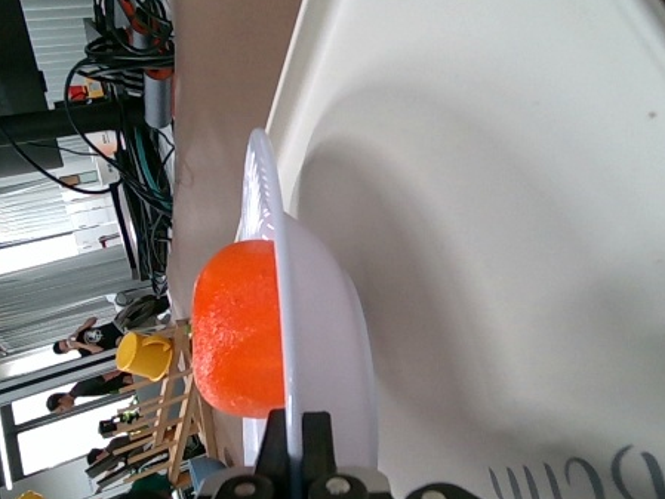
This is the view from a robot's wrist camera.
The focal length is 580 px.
- Please determine whether the plate near (x=325, y=335) is closer to the camera than the spot at (x=563, y=228).
- No
- Depth of the spot at (x=442, y=384) from the viewer? (in cm)
- Around 21.3 centimeters
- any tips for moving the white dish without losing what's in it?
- keep it level and move slowly
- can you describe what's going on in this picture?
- the view is turned sideways and shows a round orange fruit in a white dish, next to a big white surface with some dark lettering on it. behind it there's a brown tabletop, a tangle of cables, a yellow bucket and a wooden frame. a few people are in the background near some bright windows.
- Is the distance from the camera to the spot at (x=252, y=458) smaller than the distance from the camera to the orange near (x=237, y=326)?
- No
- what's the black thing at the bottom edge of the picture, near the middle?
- it's the gripper, with its jaws at the rim of the dish.
- Give an estimate of the distance between the orange near (x=237, y=326) and the spot at (x=252, y=458). (in cm)
- Around 15.1 centimeters
